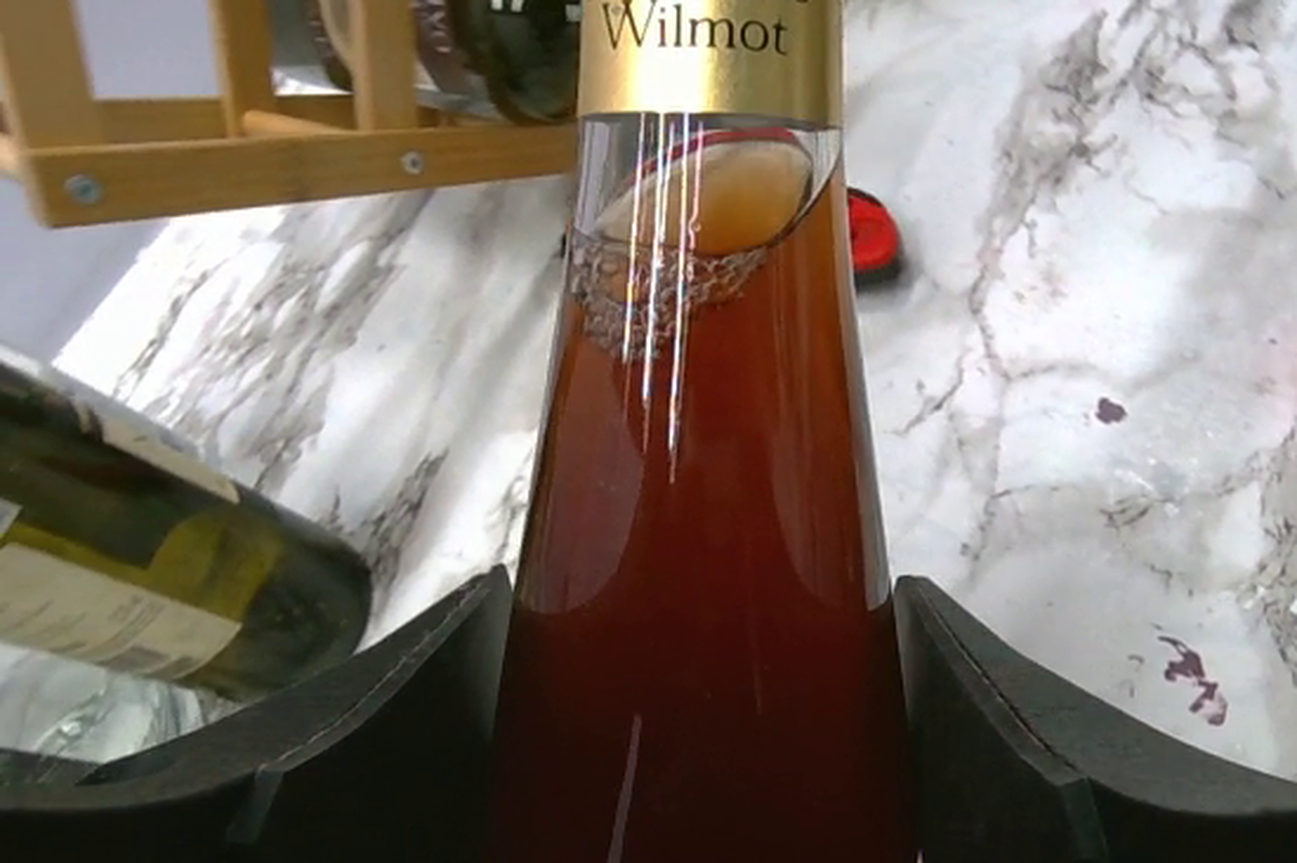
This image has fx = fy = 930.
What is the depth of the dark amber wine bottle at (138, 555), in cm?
29.0
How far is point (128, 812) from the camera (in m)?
0.055
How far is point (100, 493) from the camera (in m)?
0.268
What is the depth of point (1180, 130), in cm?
31.0
